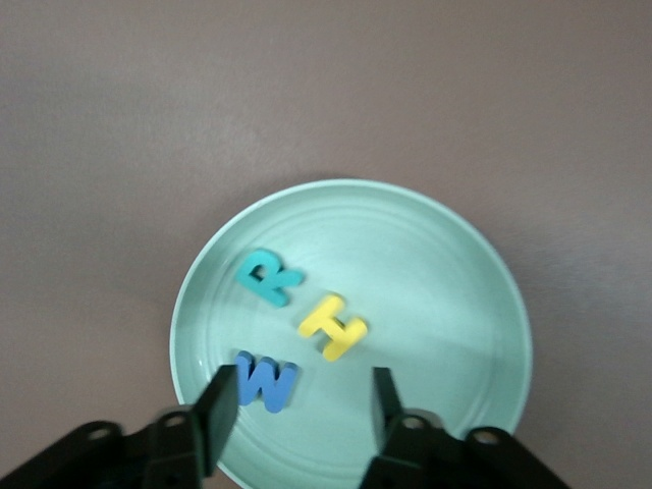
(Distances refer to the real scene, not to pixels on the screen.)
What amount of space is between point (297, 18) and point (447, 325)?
19.7 centimetres

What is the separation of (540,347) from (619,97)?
150 mm

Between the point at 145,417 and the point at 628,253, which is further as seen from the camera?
the point at 145,417

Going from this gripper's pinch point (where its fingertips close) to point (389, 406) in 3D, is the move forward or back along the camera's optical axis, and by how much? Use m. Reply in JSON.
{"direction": "back", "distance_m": 0.037}

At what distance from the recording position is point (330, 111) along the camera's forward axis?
0.751ft

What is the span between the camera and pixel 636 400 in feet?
0.784

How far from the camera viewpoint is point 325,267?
0.235m

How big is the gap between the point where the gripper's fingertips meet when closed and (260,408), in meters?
0.097

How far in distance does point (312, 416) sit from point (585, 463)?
17.4cm

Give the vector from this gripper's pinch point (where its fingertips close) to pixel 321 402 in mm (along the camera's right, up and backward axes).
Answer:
(5, -34, -81)

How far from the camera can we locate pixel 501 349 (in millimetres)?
221

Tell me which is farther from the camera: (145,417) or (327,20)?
(145,417)

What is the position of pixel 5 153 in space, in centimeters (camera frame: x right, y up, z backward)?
(-20.1, 5.9, -24.4)

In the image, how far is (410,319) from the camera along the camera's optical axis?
0.235 meters

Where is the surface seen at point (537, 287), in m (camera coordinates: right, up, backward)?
(0.124, -0.023, -0.234)

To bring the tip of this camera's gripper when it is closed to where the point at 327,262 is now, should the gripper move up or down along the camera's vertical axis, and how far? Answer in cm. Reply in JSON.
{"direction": "up", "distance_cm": 5.4}

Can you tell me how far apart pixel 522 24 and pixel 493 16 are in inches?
0.65

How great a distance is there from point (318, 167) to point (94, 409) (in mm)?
218

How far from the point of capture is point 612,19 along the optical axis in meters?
0.214

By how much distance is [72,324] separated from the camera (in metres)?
0.255

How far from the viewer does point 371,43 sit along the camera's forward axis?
22.3cm

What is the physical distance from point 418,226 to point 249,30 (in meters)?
0.149

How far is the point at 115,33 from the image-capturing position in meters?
0.231

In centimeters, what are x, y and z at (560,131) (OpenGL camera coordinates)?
(13.2, 6.7, -22.3)
